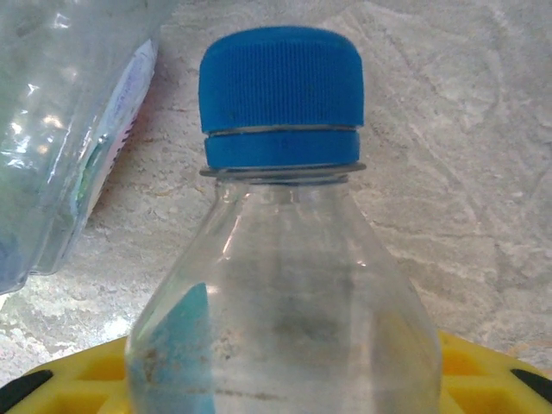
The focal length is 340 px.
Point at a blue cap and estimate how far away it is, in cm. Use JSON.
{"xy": [267, 78], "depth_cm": 6.5}
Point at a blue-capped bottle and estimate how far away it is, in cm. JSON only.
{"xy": [213, 344], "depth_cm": 5.8}
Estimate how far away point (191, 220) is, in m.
0.103
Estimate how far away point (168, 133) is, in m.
0.100
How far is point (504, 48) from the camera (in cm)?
7.8
